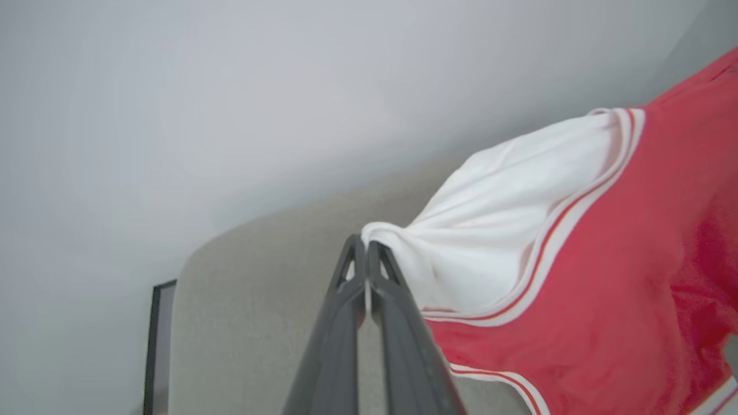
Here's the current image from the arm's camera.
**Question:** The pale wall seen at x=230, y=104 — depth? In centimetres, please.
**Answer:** Around 42.0 cm.

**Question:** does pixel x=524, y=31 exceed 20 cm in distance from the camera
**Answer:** Yes.

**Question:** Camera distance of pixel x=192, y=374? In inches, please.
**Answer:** About 13.8 in from the camera.

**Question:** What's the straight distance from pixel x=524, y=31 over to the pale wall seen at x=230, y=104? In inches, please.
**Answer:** Roughly 17.5 in.

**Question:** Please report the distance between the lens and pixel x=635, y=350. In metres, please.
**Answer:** Roughly 0.272 m.

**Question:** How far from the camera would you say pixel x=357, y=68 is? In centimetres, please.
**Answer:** Somewhere near 42.2 cm.

